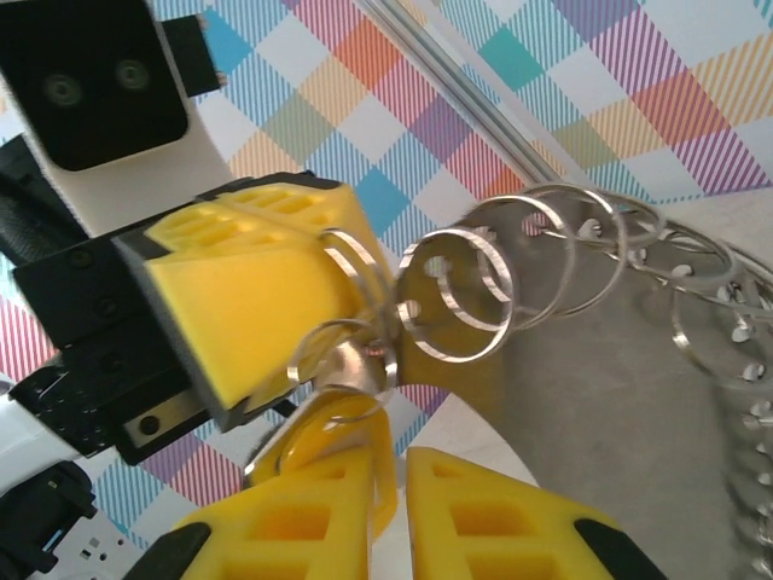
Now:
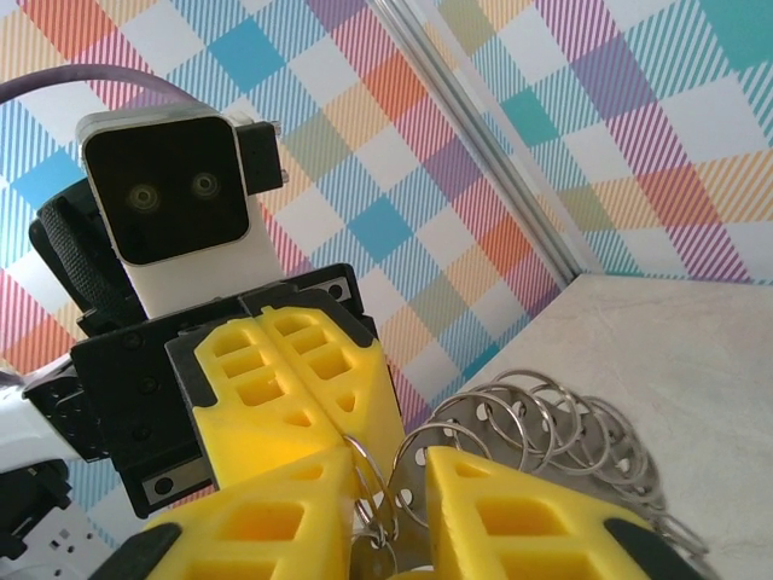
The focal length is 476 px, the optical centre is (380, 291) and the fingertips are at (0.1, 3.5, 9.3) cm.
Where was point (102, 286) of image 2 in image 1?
[47, 248]
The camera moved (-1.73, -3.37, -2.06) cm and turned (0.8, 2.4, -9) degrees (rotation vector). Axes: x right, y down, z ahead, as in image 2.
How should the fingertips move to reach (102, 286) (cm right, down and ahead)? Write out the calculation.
In image 1: (47, 248)
Lens distortion: small
With the camera's turn undone = (47, 248) rotated by (-0.8, -2.4, 9) degrees = (28, 199)
Parallax in y = 199 - 286 = -87 px
Pixels from centre = 199 - 291 = -92 px
Depth = (focal length × move down - pixels from centre × move ahead) / parallax = (476 × (-3.37) - (-92) × (-2.06)) / (-87) = (-1604.12 - 189.52) / (-87) = -1793.64 / (-87) = 20.6 cm
Right of the camera ≈ -12.2 cm
Down from the camera ≈ -0.2 cm
From the fingertips = (right, down, depth) - fingertips = (-12.2, -0.2, 20.6) - (0.1, 3.5, 9.3) = (-12.3, -3.7, 11.3) cm
Would closing now pinch that exact spot? no
